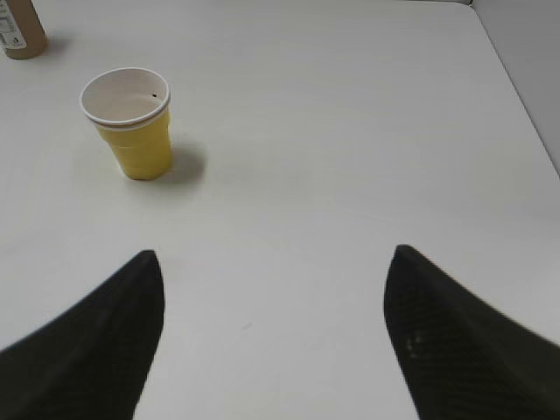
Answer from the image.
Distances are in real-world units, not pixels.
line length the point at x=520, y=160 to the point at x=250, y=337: 12.2 inches
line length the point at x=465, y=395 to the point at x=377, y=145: 14.5 inches
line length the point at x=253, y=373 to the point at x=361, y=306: 3.7 inches
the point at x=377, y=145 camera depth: 17.0 inches
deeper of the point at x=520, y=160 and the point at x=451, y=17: The point at x=451, y=17
